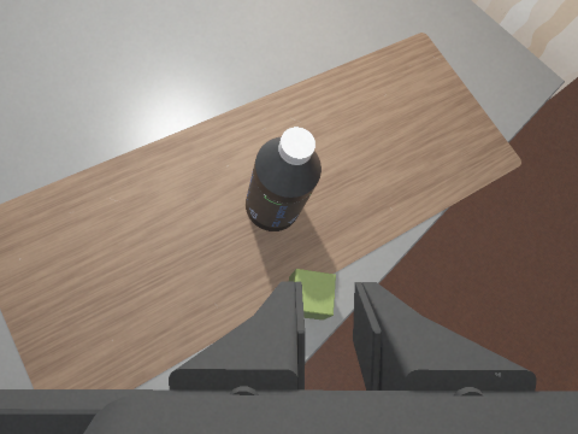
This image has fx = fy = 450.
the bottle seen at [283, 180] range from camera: 41.2 cm
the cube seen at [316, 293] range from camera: 46.3 cm
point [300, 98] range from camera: 58.9 cm
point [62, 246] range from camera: 47.5 cm
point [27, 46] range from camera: 54.6 cm
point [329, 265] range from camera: 52.0 cm
